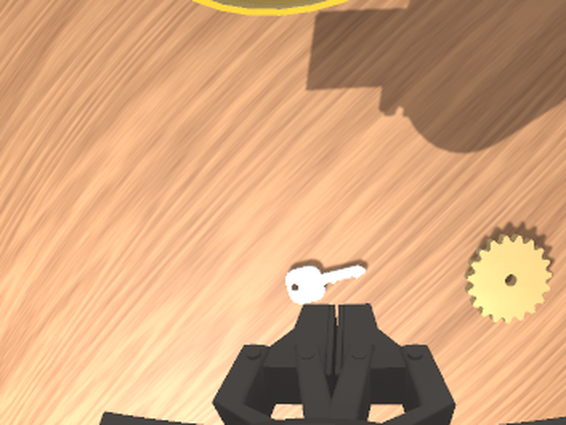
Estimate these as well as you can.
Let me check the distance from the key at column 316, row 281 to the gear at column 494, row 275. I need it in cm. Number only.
9.3
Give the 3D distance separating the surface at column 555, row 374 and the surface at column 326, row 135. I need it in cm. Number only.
19.1
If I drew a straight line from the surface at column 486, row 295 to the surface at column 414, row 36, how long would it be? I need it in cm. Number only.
14.1
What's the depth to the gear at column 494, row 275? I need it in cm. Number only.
21.5
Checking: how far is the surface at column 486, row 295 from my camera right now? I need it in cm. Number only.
21.6
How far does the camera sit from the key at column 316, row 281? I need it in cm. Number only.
23.3
